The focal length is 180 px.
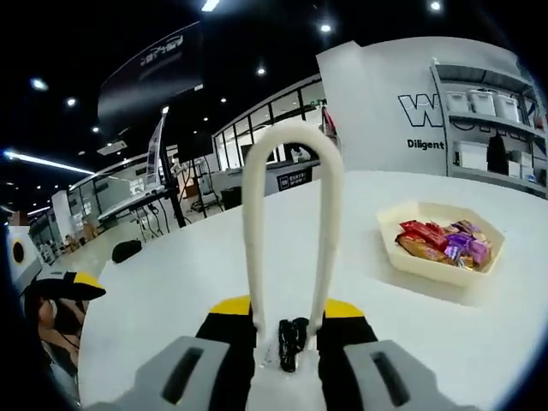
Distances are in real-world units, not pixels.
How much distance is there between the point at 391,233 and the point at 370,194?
0.923ft

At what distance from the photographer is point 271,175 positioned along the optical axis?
2095mm

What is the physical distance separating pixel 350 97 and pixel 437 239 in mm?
2562

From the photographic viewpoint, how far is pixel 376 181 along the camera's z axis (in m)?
0.63

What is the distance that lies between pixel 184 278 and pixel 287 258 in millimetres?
156

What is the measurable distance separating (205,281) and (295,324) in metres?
0.15

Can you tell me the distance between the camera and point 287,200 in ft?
1.79

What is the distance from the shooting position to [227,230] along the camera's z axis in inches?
15.22

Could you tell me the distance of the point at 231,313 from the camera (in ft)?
0.25

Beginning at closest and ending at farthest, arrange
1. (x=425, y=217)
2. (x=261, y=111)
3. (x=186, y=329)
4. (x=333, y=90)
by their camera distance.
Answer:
(x=186, y=329), (x=425, y=217), (x=333, y=90), (x=261, y=111)

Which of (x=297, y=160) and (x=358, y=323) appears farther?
(x=297, y=160)

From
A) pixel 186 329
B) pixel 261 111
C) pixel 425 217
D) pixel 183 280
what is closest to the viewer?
pixel 186 329

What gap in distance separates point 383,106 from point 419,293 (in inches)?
100.66

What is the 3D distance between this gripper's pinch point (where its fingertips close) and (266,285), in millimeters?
82

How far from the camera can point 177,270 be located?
0.821 ft

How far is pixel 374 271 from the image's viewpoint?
185 mm

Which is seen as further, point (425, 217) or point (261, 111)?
point (261, 111)

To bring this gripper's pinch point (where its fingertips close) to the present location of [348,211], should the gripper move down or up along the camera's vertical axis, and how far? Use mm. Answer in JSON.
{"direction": "up", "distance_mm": 67}

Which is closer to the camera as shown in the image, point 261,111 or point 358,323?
point 358,323

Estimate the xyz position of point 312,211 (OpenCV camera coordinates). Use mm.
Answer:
(66, -13, 423)

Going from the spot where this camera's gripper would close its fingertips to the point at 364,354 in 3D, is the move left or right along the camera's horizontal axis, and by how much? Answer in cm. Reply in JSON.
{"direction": "right", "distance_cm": 1.8}

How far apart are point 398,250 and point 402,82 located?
2611 mm

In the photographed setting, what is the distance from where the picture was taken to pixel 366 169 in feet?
7.44

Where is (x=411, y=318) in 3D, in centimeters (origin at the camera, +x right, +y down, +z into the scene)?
(11.1, 8.9, 11.0)

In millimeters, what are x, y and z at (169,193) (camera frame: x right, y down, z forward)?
(-457, -90, 608)

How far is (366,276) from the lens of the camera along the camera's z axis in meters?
0.18

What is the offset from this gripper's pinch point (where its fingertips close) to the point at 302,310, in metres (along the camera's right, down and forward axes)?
(0.006, 0.034, 0.027)
